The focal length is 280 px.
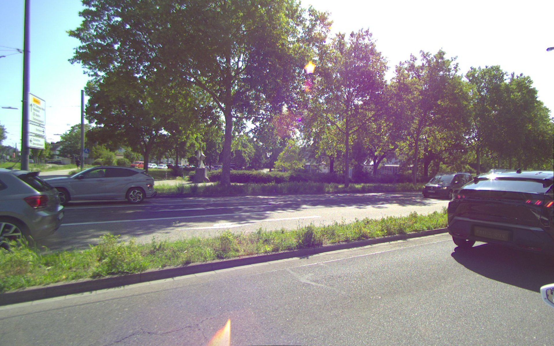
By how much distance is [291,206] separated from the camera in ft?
39.1

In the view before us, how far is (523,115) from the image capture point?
40.7 metres

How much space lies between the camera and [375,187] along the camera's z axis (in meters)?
25.2

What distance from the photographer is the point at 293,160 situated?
67.3 meters

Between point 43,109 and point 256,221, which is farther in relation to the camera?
point 43,109

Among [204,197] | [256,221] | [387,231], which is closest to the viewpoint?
[387,231]

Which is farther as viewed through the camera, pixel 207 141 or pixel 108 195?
pixel 207 141

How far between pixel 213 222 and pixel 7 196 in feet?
13.6

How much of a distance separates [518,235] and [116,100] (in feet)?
113

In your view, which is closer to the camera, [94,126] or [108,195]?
[108,195]

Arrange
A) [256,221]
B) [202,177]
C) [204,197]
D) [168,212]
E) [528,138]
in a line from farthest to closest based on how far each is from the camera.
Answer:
[528,138] > [202,177] > [204,197] > [168,212] > [256,221]

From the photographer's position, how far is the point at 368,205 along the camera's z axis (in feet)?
42.2

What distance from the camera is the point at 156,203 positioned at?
37.2 feet

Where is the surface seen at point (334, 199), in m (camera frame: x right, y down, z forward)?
(2.99, 1.25, 15.34)

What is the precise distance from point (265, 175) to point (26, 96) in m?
20.4

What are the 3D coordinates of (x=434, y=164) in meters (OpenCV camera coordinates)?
(28.40, -1.83, 52.06)

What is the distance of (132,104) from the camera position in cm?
3021

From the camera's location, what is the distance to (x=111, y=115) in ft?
98.8

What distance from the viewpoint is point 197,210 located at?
32.9 ft

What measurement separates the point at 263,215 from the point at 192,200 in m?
5.06

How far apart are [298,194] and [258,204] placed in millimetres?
6230

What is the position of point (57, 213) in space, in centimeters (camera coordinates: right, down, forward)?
(-436, 72, 559)

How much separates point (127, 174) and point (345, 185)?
18.5 m
